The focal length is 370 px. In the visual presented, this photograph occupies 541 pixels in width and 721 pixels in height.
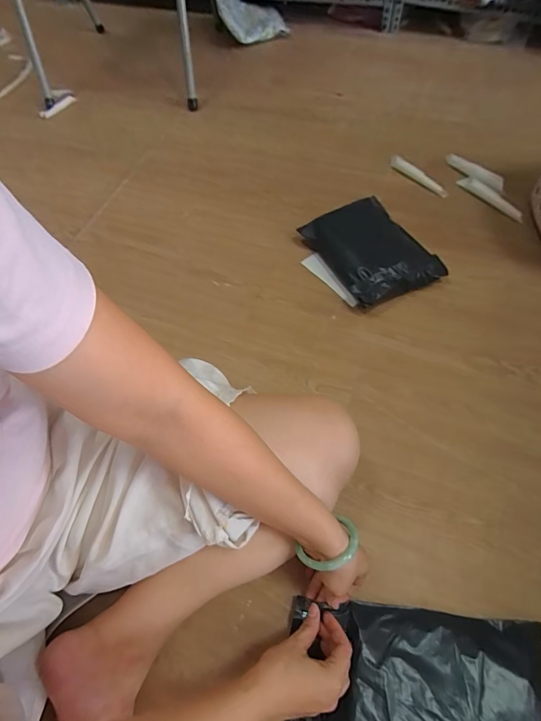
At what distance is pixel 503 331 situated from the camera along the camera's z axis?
681 mm

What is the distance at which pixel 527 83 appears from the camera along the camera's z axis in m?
1.144

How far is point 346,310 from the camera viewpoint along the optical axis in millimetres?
713

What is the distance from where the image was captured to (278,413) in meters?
0.428

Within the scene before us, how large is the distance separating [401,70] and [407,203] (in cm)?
53.7

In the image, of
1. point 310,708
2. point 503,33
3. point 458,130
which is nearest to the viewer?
point 310,708

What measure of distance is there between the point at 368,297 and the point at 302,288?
5.07 inches

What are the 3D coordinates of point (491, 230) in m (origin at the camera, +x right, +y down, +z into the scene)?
(0.447, -0.254, 0.818)

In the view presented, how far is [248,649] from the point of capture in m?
0.421

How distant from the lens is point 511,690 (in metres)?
0.372

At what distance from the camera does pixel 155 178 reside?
966 mm

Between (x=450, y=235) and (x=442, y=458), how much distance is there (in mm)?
486

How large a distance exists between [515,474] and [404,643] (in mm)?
290

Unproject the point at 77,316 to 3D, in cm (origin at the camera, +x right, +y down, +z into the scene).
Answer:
(-10.9, -2.3, 21.1)

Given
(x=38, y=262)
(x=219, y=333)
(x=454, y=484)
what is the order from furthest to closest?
(x=219, y=333) → (x=454, y=484) → (x=38, y=262)

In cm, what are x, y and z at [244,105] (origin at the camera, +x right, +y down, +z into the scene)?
(-7.4, -66.4, 109.4)

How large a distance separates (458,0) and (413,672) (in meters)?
1.598

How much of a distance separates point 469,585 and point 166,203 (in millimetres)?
926

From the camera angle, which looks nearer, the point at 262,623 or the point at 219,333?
the point at 262,623

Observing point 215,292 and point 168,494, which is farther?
point 215,292

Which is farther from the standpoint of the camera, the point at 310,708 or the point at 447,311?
the point at 447,311

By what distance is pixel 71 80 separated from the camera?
52.64 inches

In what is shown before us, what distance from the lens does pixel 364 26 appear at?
1.332 metres
